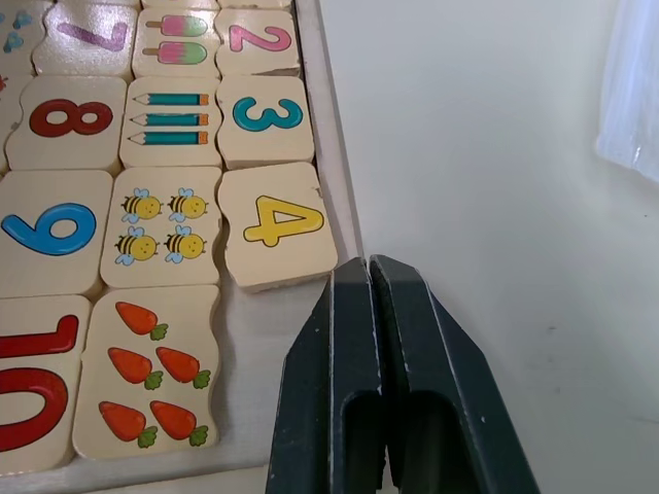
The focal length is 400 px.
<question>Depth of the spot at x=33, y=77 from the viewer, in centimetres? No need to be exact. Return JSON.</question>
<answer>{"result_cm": 12}</answer>
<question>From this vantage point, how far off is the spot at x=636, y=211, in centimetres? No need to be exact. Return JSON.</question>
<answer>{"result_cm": 13}</answer>
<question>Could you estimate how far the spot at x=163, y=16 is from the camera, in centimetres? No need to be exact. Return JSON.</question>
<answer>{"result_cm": 14}</answer>
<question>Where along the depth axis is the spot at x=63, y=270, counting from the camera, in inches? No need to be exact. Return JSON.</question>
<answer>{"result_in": 4}</answer>
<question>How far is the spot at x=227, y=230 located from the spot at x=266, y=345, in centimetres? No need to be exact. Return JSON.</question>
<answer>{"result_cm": 3}</answer>
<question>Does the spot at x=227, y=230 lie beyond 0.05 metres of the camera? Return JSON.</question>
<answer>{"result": true}</answer>
